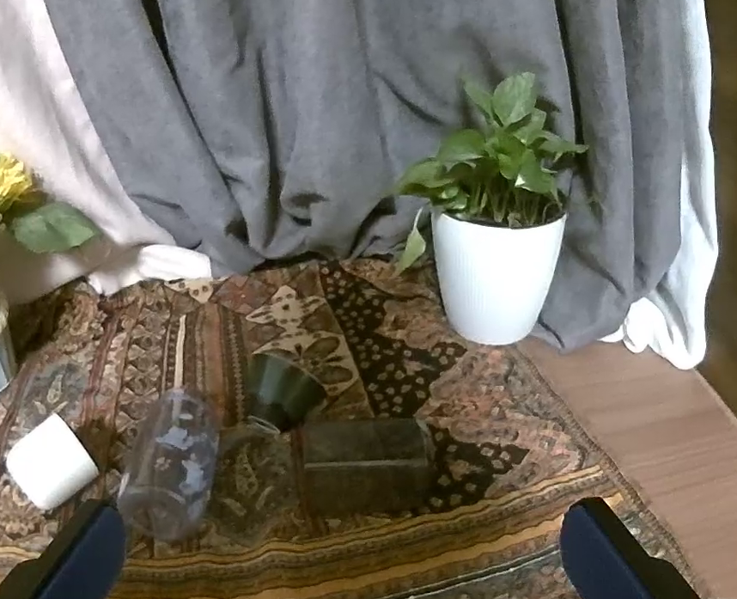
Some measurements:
(1) What's the camera's distance to the spot at (511, 186) (meters)? No need to be exact. Answer in JSON.
Solution: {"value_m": 0.50}
(2) How much distance lies between the spot at (511, 186) and the spot at (312, 424), point to point (meters)? No need to be exact. Answer in JSON.
Solution: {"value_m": 0.30}
(3) Is the spot at (427, 96) nearer to the camera than the spot at (475, 586), or the other way round? Answer in JSON.
Solution: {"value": "spot at (475, 586)"}
(4) Who is nearer to the camera, the spot at (98, 124) or the spot at (318, 388)? Answer in JSON.
Solution: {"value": "spot at (318, 388)"}
